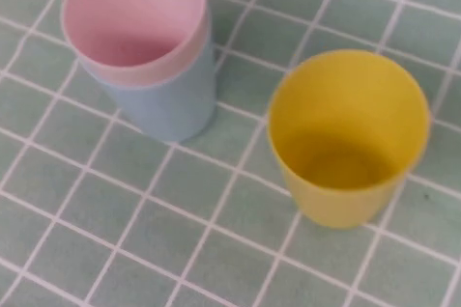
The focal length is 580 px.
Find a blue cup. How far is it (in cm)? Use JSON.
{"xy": [165, 100], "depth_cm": 33.7}
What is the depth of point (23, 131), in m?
0.418
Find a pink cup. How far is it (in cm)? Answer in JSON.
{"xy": [135, 21], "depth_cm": 35.4}
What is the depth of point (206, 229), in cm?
37.4
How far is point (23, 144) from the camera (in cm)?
41.5
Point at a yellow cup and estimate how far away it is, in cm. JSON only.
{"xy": [349, 132], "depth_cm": 35.7}
